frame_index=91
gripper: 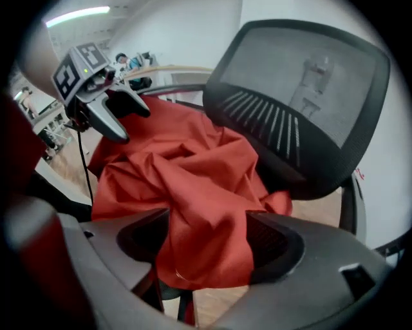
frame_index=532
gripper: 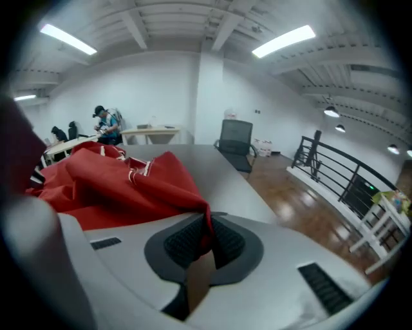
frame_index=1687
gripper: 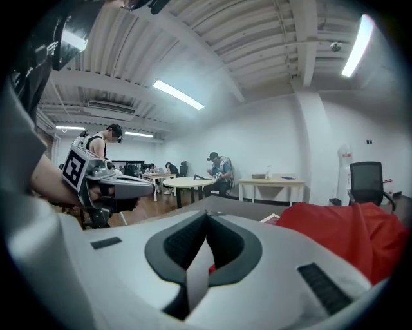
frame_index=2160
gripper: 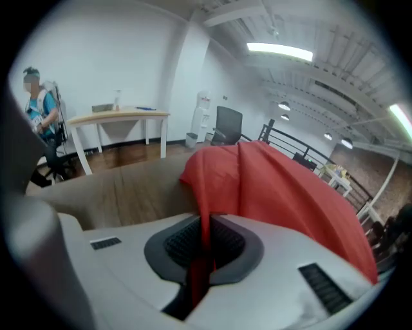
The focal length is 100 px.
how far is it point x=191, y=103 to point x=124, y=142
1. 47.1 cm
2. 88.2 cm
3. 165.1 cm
3. 165.1 cm

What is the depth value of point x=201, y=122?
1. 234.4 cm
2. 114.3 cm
1. 234.4 cm

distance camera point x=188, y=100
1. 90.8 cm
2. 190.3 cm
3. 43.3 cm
2. 190.3 cm

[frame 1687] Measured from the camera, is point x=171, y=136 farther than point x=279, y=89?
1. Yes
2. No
1. Yes

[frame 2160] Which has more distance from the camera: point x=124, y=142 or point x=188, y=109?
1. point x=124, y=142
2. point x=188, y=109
2. point x=188, y=109

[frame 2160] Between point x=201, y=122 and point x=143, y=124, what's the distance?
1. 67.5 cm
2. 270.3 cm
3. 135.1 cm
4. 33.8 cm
3. 135.1 cm

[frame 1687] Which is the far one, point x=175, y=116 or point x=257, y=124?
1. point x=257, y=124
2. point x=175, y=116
2. point x=175, y=116

